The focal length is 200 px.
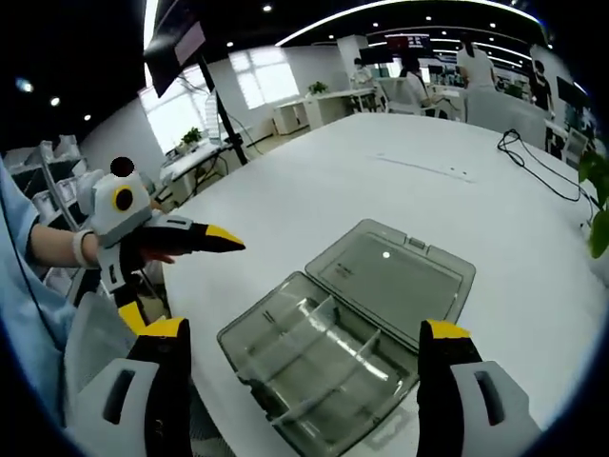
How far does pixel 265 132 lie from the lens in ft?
14.45

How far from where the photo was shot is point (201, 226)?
0.21 metres

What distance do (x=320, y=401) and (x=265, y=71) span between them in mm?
5523

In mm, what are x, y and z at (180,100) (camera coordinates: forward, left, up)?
(3041, 2714, 2895)

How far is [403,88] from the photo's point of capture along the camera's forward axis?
131.6 cm

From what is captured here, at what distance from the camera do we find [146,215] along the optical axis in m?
0.18

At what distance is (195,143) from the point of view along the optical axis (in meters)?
2.55

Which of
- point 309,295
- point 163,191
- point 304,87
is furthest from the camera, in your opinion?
point 304,87

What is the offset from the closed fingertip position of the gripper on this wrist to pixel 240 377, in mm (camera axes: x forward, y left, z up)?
(4, 58, -57)

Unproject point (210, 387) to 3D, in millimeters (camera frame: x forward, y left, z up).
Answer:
(164, 109, -178)

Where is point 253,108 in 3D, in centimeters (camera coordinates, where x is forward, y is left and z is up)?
(398.6, 121.5, 295.8)

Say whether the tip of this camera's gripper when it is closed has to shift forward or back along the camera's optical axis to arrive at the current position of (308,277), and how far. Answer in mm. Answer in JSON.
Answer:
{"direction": "forward", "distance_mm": 80}

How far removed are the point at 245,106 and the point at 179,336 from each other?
5.02 meters

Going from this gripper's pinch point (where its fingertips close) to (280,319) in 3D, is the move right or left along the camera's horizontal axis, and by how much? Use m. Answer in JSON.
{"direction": "left", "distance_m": 0.033}

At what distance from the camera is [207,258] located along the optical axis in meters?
0.35

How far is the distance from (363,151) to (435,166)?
0.704ft

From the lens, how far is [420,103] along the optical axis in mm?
1369

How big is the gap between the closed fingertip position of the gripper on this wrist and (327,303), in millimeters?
45

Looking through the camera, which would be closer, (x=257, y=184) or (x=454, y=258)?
(x=454, y=258)

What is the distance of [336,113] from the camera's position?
334.5 centimetres

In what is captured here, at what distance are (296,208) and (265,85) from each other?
505.5 cm

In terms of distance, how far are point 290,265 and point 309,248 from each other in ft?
0.12

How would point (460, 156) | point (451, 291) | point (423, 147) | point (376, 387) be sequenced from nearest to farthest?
point (376, 387) → point (451, 291) → point (460, 156) → point (423, 147)

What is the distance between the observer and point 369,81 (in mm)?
2902

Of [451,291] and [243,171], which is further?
[243,171]

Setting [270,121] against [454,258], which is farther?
[270,121]

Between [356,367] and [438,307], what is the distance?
0.10 meters
